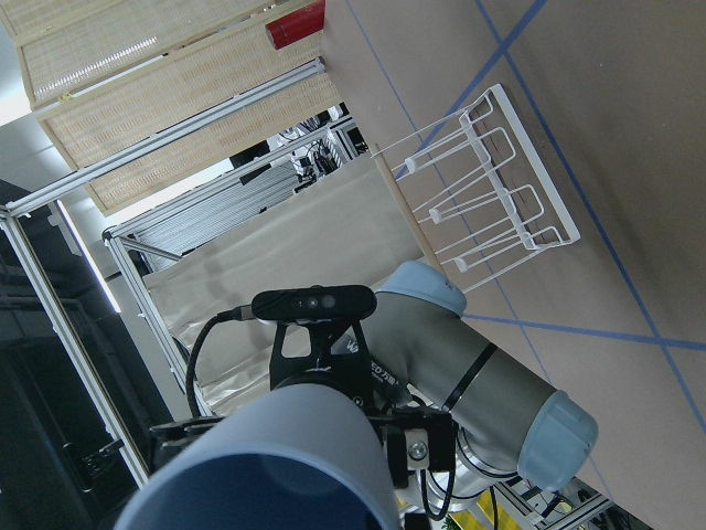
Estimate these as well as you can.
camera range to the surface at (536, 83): 58 cm.
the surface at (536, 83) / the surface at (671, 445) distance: 52 cm.
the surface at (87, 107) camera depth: 168 cm.
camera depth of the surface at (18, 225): 127 cm.
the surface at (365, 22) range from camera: 97 cm.
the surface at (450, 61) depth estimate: 74 cm.
